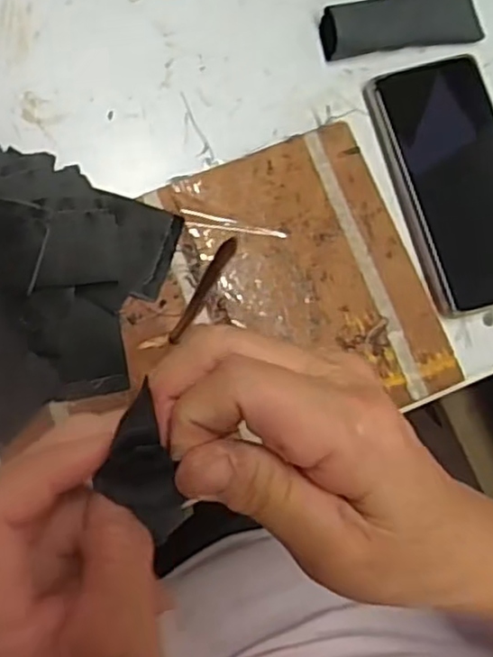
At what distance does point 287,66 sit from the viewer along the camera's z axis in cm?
44.5

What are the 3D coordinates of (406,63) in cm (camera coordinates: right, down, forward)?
(10.1, -17.3, 45.5)

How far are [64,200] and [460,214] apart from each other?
242mm

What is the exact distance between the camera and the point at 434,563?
0.695ft

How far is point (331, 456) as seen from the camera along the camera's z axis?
191 mm

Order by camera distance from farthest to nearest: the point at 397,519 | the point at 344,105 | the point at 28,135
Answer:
the point at 344,105, the point at 28,135, the point at 397,519

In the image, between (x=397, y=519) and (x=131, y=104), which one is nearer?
(x=397, y=519)

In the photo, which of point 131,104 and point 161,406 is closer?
point 161,406

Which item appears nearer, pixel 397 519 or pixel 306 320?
pixel 397 519

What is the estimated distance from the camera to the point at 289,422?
0.191 meters

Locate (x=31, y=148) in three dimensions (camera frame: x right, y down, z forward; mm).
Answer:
(-134, -113, 404)

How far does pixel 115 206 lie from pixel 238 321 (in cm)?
10.0

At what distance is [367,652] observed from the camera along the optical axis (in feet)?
1.080

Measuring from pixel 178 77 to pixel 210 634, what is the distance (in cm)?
32.8

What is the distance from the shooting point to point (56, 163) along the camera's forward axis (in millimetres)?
401

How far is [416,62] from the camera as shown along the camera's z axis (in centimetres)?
45.4

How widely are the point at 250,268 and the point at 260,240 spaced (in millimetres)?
19

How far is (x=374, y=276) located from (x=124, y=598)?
0.935 ft

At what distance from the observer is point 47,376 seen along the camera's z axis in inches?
14.53

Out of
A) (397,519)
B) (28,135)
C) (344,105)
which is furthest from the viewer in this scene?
(344,105)

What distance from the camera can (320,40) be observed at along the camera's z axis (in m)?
0.450

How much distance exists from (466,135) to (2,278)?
0.297 meters

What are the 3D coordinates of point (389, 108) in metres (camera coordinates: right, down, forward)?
(0.089, -0.141, 0.445)
